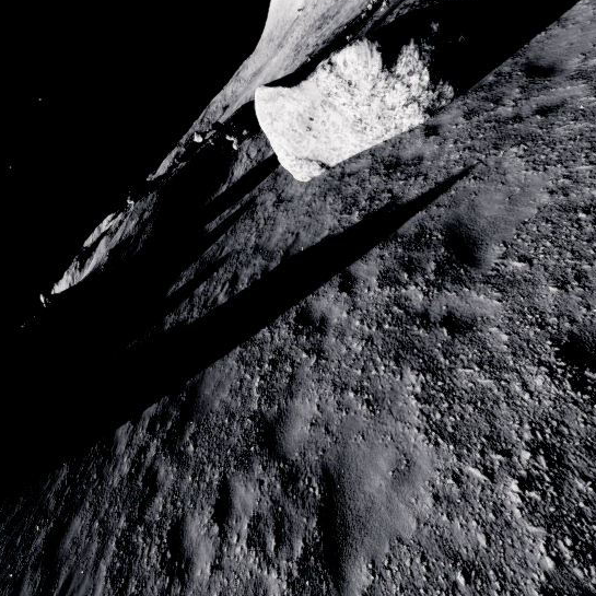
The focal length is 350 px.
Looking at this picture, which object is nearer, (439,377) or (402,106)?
(439,377)

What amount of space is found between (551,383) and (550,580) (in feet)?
5.29

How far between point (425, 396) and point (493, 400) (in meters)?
0.71

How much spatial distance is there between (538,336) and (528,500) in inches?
64.1

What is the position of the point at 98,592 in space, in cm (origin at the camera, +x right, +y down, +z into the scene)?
(-328, 484, 538)

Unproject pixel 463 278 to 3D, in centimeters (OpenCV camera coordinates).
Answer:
(221, -25, 481)

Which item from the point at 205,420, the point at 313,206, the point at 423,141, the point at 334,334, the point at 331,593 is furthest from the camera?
the point at 313,206

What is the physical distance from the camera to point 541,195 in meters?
4.87

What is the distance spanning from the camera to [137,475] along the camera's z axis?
6.68 m

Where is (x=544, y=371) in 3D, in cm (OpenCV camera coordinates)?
(241, 73, 349)

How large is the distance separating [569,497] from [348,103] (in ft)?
27.5

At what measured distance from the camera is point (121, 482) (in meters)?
6.83

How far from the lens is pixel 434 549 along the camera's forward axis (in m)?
3.11

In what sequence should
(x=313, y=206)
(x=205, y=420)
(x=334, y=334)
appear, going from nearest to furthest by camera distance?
(x=334, y=334)
(x=205, y=420)
(x=313, y=206)

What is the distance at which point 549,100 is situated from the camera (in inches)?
236

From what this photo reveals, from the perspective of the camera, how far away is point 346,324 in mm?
5701

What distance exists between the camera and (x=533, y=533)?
2794 mm

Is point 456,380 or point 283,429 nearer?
point 456,380

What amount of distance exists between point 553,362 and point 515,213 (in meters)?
2.34

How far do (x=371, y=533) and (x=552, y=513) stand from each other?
5.35 feet

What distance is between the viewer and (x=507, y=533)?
9.46 ft

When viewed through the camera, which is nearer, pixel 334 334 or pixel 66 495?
pixel 334 334

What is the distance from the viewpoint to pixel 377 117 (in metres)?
8.53
